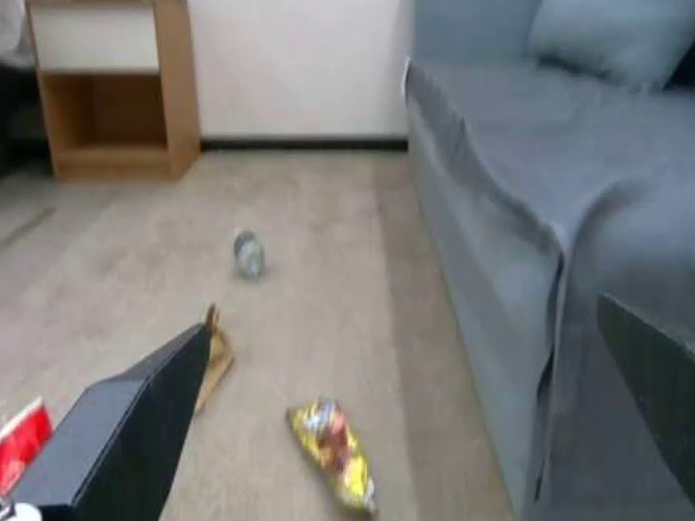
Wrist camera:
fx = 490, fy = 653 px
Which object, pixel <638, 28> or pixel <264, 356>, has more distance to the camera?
Pixel <638, 28>.
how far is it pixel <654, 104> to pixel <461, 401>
56 cm.
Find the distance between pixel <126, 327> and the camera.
94 cm.
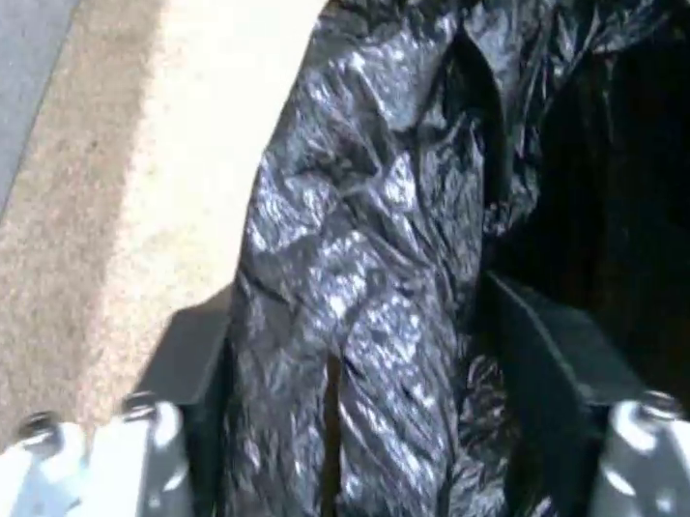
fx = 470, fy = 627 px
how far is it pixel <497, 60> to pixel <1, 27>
41 cm.
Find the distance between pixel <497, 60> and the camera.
14 cm.
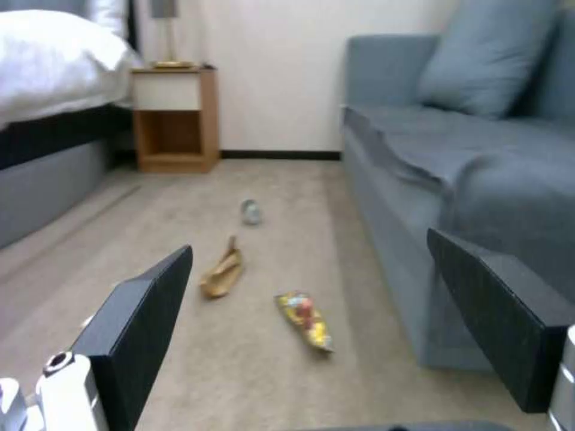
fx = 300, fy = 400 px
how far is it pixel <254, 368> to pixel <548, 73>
124 cm.
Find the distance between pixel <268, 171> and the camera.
176 cm.
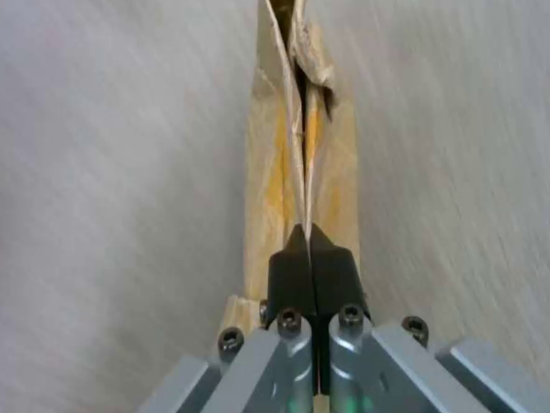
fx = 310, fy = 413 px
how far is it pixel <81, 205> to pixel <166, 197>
7 cm.
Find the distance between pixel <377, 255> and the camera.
22 cm.
